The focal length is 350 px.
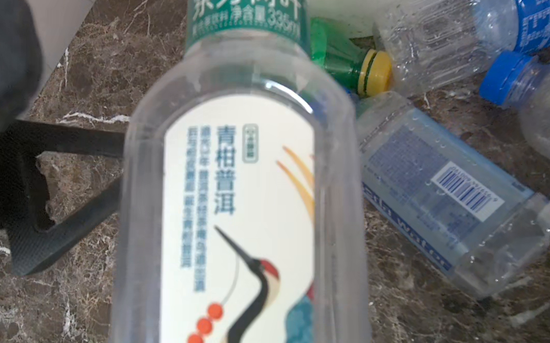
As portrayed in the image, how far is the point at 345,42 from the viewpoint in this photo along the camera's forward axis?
275 millimetres

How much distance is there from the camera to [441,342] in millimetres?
220

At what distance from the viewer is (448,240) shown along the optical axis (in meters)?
0.190

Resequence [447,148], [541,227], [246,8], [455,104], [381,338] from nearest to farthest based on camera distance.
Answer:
[246,8], [541,227], [447,148], [381,338], [455,104]

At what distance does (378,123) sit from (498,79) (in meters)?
0.079

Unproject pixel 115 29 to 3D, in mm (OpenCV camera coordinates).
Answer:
(-215, -176, 459)

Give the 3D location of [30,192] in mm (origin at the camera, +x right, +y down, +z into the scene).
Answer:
(-107, 9, 142)

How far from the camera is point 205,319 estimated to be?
6.2 cm

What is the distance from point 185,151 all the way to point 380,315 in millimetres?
209

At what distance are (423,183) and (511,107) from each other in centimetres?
8.6

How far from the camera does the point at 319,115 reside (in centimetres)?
7.8

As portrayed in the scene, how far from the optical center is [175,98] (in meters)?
0.078

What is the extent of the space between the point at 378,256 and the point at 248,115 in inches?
8.00

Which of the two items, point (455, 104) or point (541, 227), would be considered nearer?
point (541, 227)

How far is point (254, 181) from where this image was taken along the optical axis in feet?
0.232

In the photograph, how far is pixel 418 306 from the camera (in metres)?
0.231

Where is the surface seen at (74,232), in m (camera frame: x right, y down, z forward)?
(-0.087, 0.025, 0.141)

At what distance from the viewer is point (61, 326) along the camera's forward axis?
1.028 ft

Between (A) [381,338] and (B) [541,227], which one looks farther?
(A) [381,338]

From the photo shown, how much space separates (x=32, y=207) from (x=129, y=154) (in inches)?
3.89

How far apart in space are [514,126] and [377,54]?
103mm

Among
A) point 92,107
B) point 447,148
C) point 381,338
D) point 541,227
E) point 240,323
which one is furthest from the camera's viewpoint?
point 92,107
